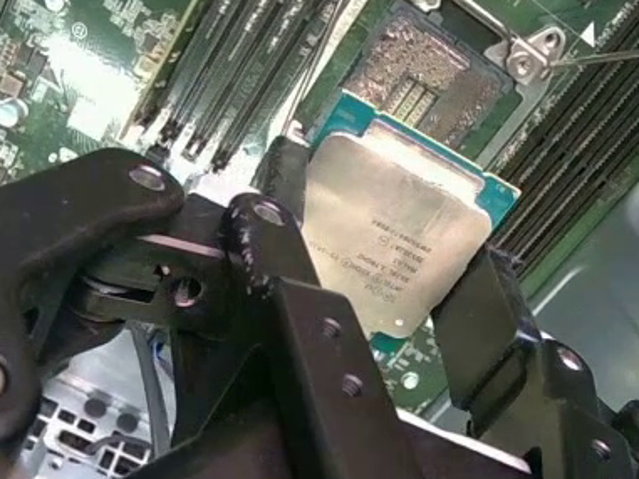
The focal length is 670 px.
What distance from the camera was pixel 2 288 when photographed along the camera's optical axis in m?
0.072

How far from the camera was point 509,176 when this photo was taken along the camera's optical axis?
252mm

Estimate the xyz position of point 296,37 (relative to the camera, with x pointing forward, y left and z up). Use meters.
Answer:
(0.232, 0.008, 0.070)

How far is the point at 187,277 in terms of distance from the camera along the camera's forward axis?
0.349 feet

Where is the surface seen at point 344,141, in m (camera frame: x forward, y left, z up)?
(0.136, -0.005, 0.020)

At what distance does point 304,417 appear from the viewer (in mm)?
71

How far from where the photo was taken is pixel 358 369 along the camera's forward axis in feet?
0.265

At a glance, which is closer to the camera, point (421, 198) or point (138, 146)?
point (421, 198)

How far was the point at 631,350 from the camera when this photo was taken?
0.213m

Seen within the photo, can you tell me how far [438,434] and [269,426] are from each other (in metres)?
0.026

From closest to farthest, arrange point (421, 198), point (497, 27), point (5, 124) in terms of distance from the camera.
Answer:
point (421, 198) → point (497, 27) → point (5, 124)

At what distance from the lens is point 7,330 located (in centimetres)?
6.8

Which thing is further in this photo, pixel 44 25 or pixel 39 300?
pixel 44 25

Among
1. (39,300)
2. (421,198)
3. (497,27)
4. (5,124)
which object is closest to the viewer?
(39,300)

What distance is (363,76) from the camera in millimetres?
238

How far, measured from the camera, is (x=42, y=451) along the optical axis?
0.764ft

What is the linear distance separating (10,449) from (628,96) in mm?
238

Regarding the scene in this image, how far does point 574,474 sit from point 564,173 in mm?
188

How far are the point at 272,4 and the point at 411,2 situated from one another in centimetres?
4.7

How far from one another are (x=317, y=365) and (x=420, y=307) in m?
0.079

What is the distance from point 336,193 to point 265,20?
11.3 cm

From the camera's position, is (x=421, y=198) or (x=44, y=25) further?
(x=44, y=25)

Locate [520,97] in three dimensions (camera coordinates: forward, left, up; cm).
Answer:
(24.0, -7.3, 5.1)
